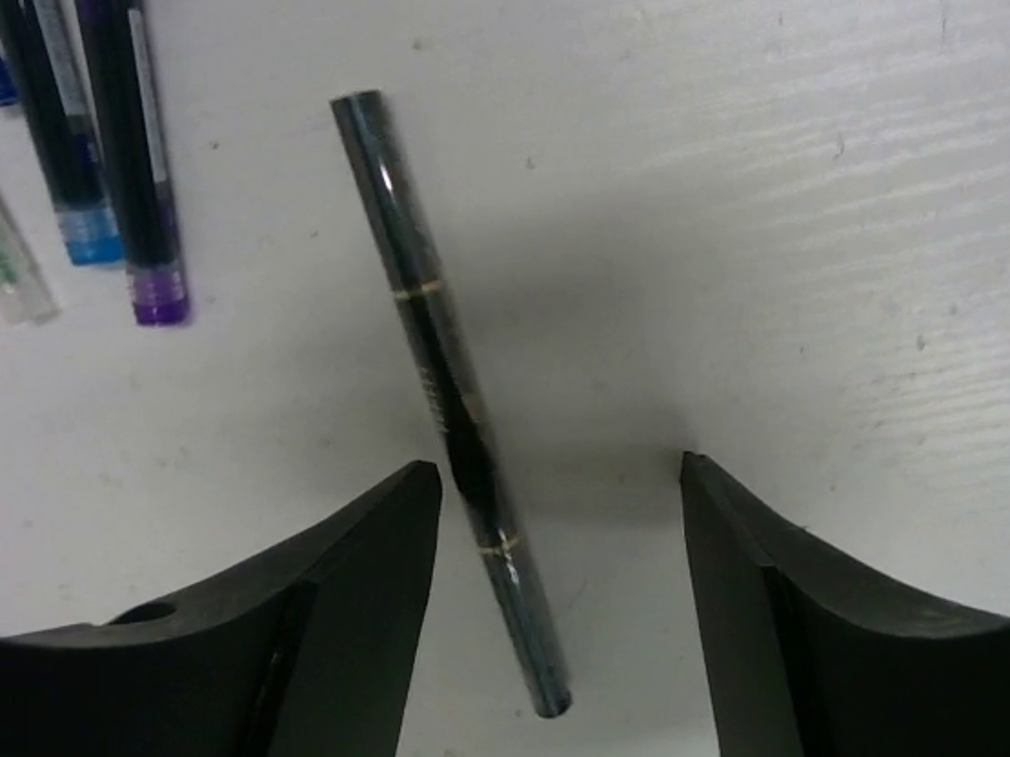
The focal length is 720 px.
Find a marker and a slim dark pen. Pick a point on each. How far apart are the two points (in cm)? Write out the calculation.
Marker: pixel (39, 55), depth ≈ 13.1 cm
Slim dark pen: pixel (361, 115), depth ≈ 13.0 cm
Gap in the image plane ≈ 6.1 cm
Depth gap = 13.1 − 13.0 = 0.1 cm
Distance = √(gap in the image plane² + depth gap²) = √(6.1² + 0.1²) = 6.1 cm
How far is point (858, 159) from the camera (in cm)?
12.6
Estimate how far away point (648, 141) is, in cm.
12.9
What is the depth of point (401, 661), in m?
0.118
